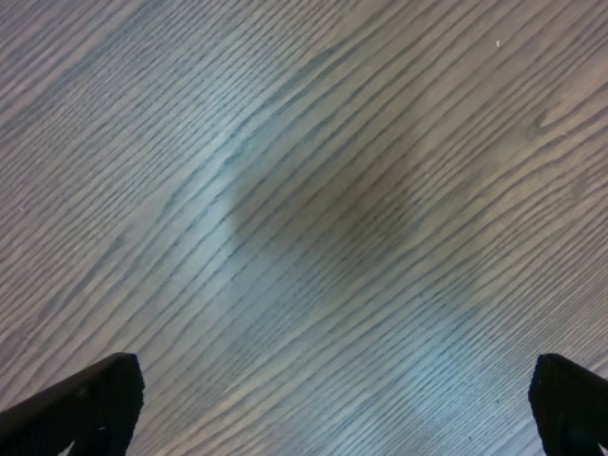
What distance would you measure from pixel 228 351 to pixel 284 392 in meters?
0.047

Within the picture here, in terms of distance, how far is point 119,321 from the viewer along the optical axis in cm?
26.8

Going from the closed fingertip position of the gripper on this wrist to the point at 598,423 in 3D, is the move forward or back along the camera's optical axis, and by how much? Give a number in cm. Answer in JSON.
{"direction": "back", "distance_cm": 2.6}

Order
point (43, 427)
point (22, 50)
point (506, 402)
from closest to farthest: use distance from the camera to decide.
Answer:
point (43, 427)
point (22, 50)
point (506, 402)

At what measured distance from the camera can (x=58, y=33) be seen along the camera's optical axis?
23.9 cm

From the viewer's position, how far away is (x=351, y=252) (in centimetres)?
26.4

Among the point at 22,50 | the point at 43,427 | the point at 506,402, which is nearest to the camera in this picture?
the point at 43,427

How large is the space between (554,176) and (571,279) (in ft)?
0.240

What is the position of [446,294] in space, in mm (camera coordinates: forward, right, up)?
(270, 96, -45)

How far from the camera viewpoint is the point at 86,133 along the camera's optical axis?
0.248 meters

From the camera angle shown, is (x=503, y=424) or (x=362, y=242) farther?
(x=503, y=424)

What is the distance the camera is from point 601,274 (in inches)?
10.66

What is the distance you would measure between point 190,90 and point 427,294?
0.644 feet

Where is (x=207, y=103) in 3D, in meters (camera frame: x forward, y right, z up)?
(0.247, -0.057, 0.074)

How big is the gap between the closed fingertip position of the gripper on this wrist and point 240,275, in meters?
0.176

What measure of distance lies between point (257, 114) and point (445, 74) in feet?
0.385

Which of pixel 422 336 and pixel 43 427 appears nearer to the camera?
pixel 43 427

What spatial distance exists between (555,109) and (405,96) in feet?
0.323

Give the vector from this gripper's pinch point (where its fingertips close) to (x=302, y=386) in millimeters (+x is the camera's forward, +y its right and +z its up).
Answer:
(184, -7, -73)

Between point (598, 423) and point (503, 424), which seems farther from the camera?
point (503, 424)

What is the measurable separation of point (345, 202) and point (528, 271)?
0.443 feet

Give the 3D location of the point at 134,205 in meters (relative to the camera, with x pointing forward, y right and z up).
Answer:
(0.256, -0.102, 0.014)

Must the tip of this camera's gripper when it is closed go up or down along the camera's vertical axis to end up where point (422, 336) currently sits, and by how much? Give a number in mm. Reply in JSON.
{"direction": "down", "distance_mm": 39}

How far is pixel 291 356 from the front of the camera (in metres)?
0.275

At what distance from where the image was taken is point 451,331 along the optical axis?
275 mm

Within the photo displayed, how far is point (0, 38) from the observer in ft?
0.784

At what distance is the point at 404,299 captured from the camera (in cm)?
27.0
